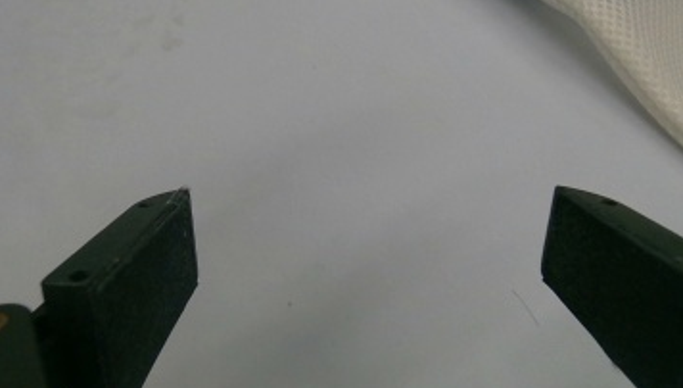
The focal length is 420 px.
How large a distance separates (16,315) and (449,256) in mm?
128

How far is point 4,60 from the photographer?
0.217 metres

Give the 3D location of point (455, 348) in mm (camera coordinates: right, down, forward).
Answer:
(37, 50, 137)

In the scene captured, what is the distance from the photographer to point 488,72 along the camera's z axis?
206mm

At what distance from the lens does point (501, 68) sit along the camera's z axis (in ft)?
0.680

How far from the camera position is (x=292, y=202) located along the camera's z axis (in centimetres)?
16.7

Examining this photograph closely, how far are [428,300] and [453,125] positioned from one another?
8.2 cm

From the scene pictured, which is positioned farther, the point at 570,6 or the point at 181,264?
the point at 570,6

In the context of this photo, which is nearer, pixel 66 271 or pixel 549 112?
pixel 66 271

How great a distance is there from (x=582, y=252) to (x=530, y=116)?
121 mm

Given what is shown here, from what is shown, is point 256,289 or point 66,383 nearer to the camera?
point 66,383

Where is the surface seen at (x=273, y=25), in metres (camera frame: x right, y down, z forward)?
(-0.038, -0.093, 0.228)

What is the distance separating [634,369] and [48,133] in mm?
228

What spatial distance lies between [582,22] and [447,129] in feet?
0.291

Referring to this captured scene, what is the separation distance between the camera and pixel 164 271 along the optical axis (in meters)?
0.080

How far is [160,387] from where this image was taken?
13.1 centimetres

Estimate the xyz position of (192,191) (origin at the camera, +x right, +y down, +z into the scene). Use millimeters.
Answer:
(-62, -1, 170)

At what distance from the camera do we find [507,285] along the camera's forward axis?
148 mm

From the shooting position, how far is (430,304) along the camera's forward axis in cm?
14.5

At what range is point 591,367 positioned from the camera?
0.134 metres

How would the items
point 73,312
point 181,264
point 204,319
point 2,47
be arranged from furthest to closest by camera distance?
point 2,47, point 204,319, point 181,264, point 73,312

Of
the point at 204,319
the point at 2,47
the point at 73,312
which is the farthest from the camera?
the point at 2,47
